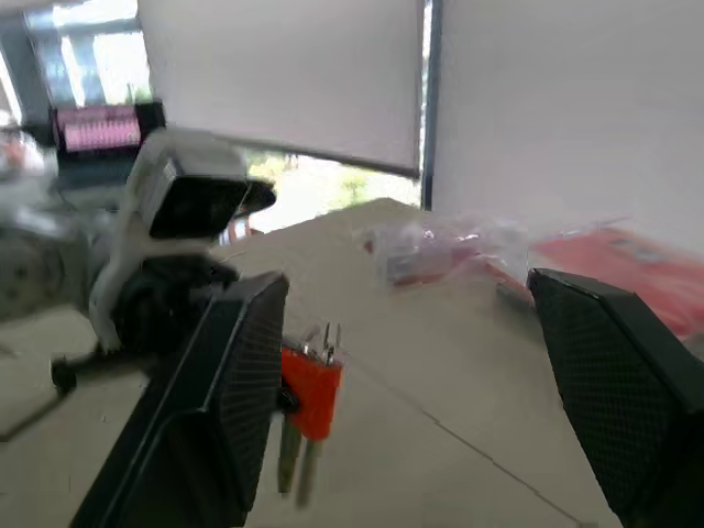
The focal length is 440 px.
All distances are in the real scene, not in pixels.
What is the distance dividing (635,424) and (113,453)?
0.248 ft

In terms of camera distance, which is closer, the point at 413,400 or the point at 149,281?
the point at 149,281

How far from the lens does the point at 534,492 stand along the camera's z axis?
28.7 cm

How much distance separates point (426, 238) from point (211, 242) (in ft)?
1.359

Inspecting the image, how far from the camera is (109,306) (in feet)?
0.715

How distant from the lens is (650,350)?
0.213ft

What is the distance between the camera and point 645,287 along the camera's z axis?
42.3 centimetres

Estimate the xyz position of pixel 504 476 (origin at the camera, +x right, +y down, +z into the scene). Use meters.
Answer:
(0.106, 0.147, 0.299)

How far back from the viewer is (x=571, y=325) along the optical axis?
83 mm

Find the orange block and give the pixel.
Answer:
[310, 391]

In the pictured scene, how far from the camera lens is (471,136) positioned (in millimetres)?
867

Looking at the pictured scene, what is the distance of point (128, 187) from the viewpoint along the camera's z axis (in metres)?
0.204

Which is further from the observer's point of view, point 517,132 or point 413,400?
point 517,132

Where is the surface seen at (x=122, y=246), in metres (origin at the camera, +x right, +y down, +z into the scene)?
(-0.110, -0.008, 0.211)

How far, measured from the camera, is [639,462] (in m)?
0.066

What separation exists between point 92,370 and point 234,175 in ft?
0.401

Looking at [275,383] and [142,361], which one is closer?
[275,383]

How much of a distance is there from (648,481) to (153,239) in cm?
20.4
